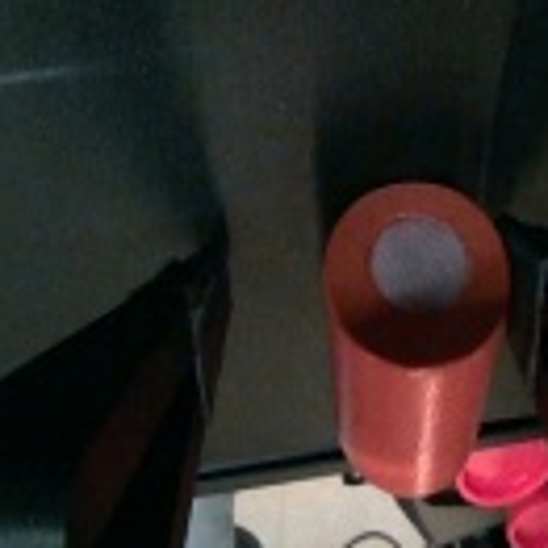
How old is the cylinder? Can't tell from the photo.
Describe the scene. A shiny reddish-orange cylinder with a grey circle inside its rim stands out against a dark surface. Dark gripper parts show at the sides, and rounded pink objects are at the bottom right. A pale area is visible along the bottom.
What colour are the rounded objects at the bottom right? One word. Pink
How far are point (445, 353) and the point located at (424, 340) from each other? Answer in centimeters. 0.4 cm
